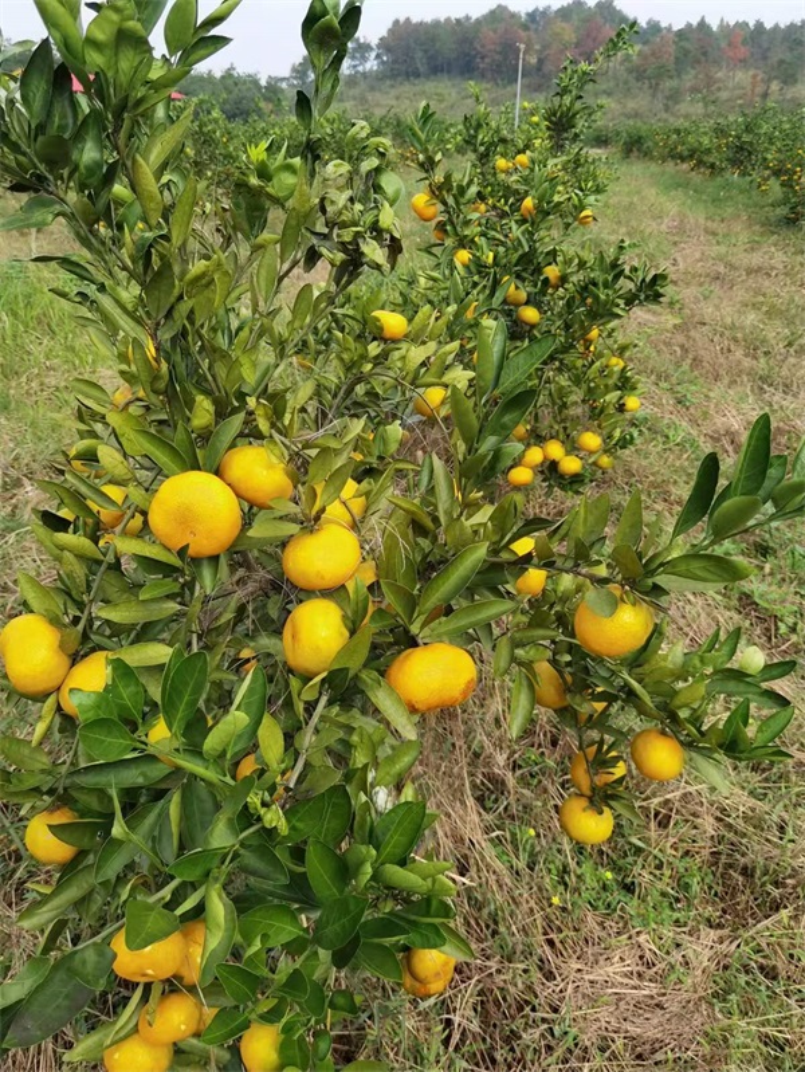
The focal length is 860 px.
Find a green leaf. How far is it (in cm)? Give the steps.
Location: (709, 568)
Opposite edges: (663, 566), (753, 570)
Size in the image = √((753 − 663)² + (570 − 566)²) = 90 px
True size ≈ 6.9 cm
Depth = focal length × true size / size in the image = 860 × 6.9 / 90 = 65.9 cm
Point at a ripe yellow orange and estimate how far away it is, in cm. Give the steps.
Location: (195, 514)
Opposite edges: (152, 499), (239, 529)
Size in the image = √((239 − 152)² + (529 − 499)²) = 92 px
True size ≈ 6.9 cm
Depth = focal length × true size / size in the image = 860 × 6.9 / 92 = 64.5 cm
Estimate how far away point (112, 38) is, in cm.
60.2
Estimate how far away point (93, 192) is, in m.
0.660
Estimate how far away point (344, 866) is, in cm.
59.1
